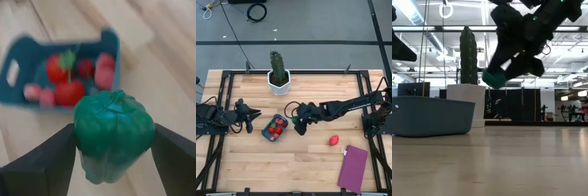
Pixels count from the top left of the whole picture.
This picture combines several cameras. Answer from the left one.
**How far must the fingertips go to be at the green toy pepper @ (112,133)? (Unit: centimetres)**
2.5 centimetres.

